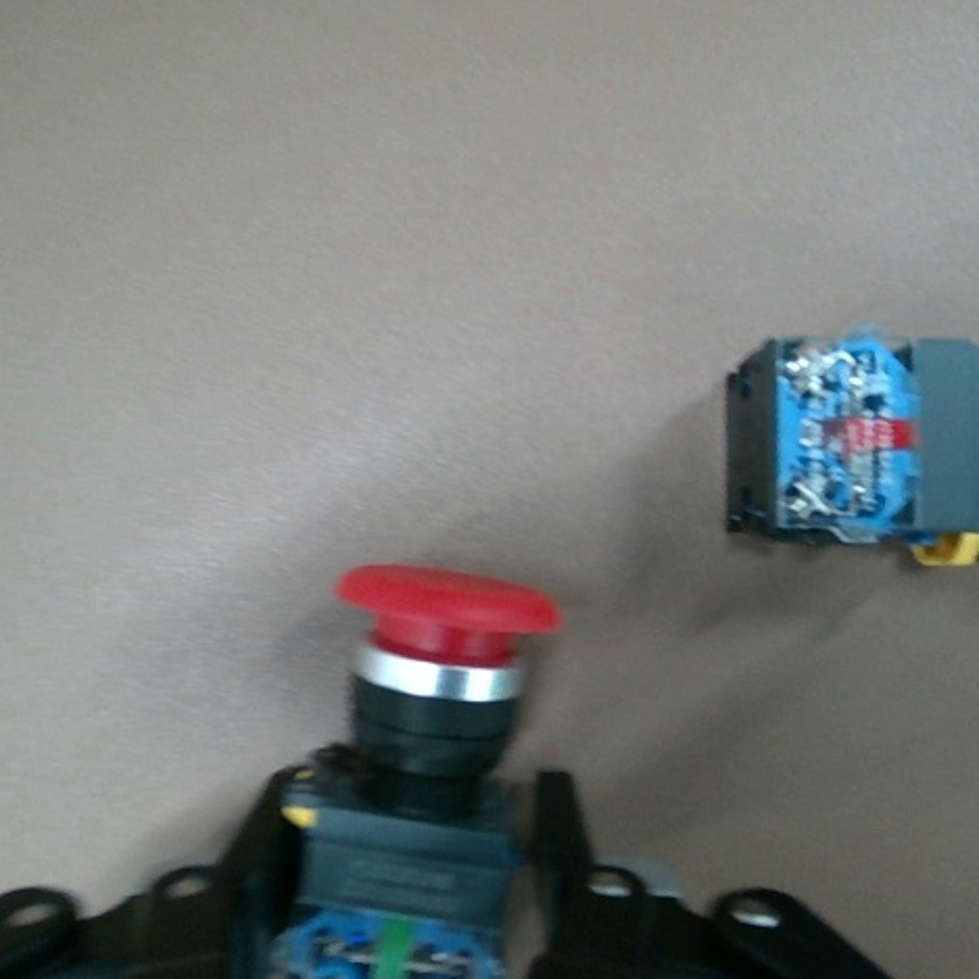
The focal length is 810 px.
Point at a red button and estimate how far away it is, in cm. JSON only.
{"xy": [449, 616], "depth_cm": 13.2}
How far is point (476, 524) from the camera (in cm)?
16.1
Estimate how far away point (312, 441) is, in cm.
16.2
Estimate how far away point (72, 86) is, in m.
0.166
